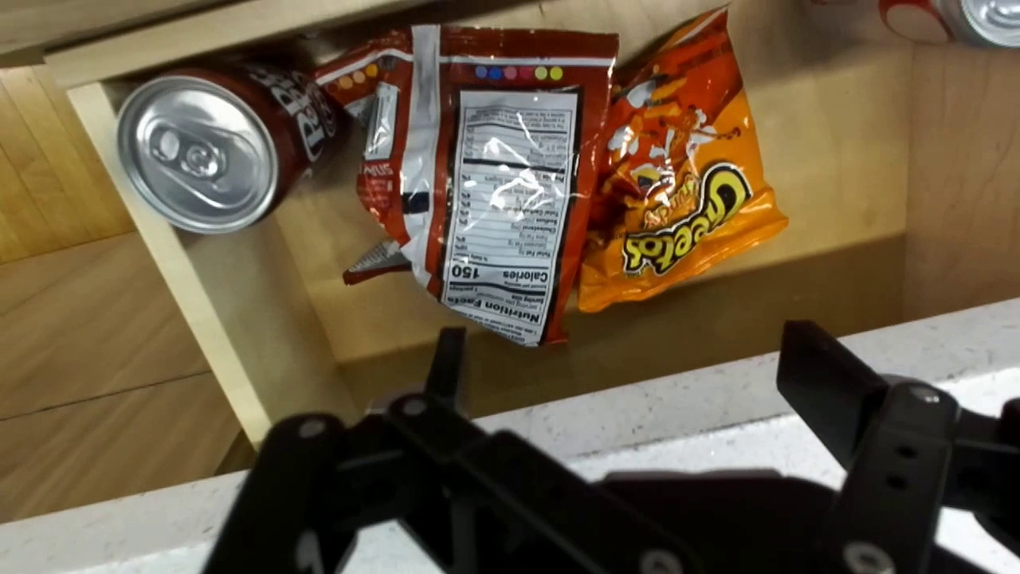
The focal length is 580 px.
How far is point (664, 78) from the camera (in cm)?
25.6
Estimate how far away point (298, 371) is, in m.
0.301
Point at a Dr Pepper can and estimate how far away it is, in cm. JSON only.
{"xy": [225, 128], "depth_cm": 19.8}
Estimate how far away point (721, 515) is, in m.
0.089
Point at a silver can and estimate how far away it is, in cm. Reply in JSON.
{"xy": [978, 22], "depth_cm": 19.2}
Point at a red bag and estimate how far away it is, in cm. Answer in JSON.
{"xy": [480, 102], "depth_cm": 23.7}
